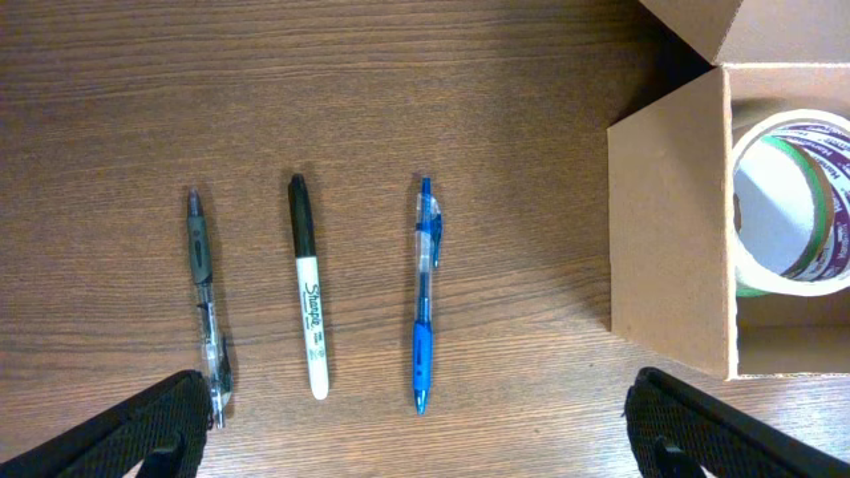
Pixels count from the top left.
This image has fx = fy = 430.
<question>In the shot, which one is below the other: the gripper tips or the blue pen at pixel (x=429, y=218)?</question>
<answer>The gripper tips appear below the blue pen at pixel (x=429, y=218) in the shot.</answer>
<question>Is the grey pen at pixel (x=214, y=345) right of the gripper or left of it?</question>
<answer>Left, that's it.</answer>
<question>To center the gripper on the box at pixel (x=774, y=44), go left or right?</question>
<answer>From what I can see, right.</answer>
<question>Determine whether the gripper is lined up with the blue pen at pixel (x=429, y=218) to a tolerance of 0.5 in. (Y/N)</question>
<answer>N.</answer>
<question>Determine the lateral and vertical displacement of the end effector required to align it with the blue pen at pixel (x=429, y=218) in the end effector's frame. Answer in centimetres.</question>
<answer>Aligning the claw with the blue pen at pixel (x=429, y=218) in the gripper's frame takes 0.3 cm right and 3.2 cm down.</answer>
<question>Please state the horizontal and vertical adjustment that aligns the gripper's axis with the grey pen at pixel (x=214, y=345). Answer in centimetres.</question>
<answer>The in-plane displacement from the gripper axis to the grey pen at pixel (x=214, y=345) amounts to 12.7 cm left and 9.9 cm down.</answer>
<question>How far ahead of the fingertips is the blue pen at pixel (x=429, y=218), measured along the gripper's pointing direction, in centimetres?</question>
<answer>Still 17.3 cm.</answer>
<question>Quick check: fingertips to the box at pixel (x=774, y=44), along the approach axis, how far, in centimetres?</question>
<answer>12.8 cm.</answer>
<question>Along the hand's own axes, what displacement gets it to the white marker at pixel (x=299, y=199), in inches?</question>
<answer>The TCP reaches the white marker at pixel (x=299, y=199) after a tool-frame translation of 3.0 in left, 0.8 in down and 6.8 in forward.</answer>
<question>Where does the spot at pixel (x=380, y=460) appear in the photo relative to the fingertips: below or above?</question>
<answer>The spot at pixel (x=380, y=460) appears below the fingertips in the photo.</answer>
